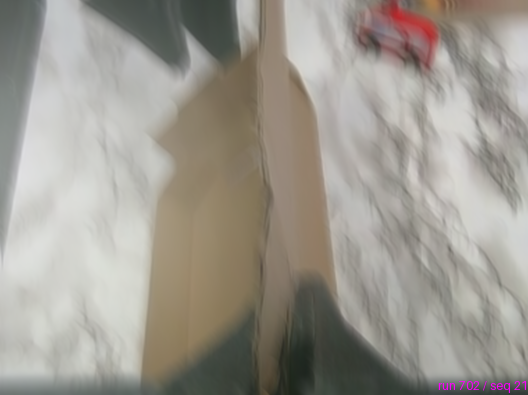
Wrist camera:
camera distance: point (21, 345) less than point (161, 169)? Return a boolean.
True
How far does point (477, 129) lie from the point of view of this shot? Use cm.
44.0
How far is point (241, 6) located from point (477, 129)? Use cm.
26.3
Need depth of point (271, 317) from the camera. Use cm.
10.8
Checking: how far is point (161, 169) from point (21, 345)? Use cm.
16.0
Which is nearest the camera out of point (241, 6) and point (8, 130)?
point (8, 130)
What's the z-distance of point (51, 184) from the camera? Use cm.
44.0
